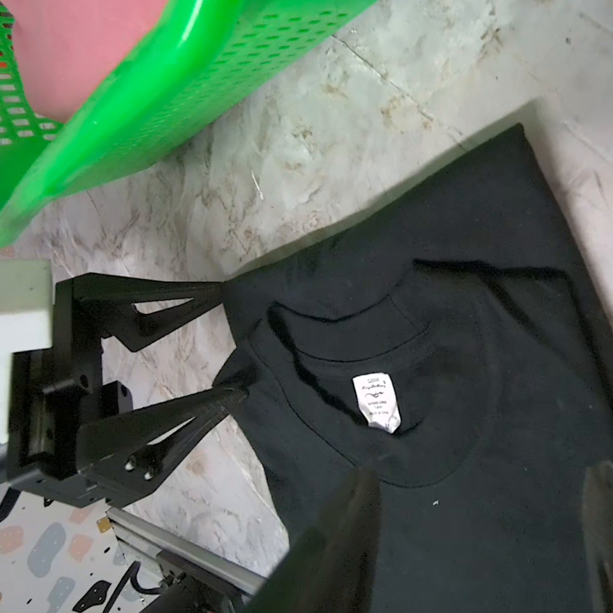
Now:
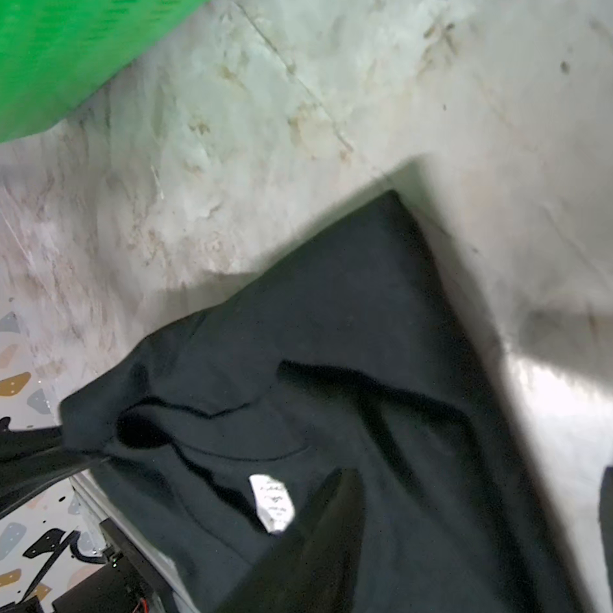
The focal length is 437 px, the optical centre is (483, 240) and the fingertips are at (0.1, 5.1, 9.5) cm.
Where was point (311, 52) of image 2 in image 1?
[400, 62]
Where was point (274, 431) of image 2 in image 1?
[393, 324]
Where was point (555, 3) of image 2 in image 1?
[559, 7]
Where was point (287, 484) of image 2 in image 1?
[394, 373]
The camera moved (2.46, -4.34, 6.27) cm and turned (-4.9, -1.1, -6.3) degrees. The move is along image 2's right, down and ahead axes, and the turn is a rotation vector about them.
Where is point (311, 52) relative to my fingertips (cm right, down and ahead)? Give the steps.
Same point in image 1: (400, 62)
Lens distortion: small
With the camera's turn undone = (400, 62) rotated by (4.9, 1.1, 6.3) degrees = (428, 9)
Shift in x = 428 - 311 = 117 px
Pixels from centre = 428 - 483 = -55 px
Depth = (focal length · move right - pixels from centre · move ahead) / shift = (437 · 2.46 - (-55) · 6.27) / 117 = (1075.02 - (-344.85)) / 117 = 1419.87 / 117 = 12.1 cm
Right of the camera ≈ -4.8 cm
Down from the camera ≈ -4.9 cm
Offset = (right, down, depth) - fingertips = (-4.8, -4.9, 12.1) - (0.1, 5.1, 9.5) = (-4.9, -10.0, 2.6) cm
Would closing now pinch that exact spot? no
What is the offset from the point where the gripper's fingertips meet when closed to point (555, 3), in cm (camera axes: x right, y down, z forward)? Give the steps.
Same point in image 1: (559, 7)
Lens distortion: small
With the camera's turn undone = (559, 7) rotated by (4.9, 1.1, 6.3) degrees = (600, -33)
Shift in x = 600 - 555 = 45 px
Pixels from centre = 600 - 483 = 117 px
Depth = (focal length · move right - pixels from centre · move ahead) / shift = (437 · 2.46 - 117 · 6.27) / 45 = (1075.02 - 733.59) / 45 = 341.43 / 45 = 7.6 cm
Right of the camera ≈ 1.3 cm
Down from the camera ≈ -3.9 cm
Offset = (right, down, depth) - fingertips = (1.3, -3.9, 7.6) - (0.1, 5.1, 9.5) = (1.2, -9.0, -1.9) cm
Would closing now pinch that exact spot? no
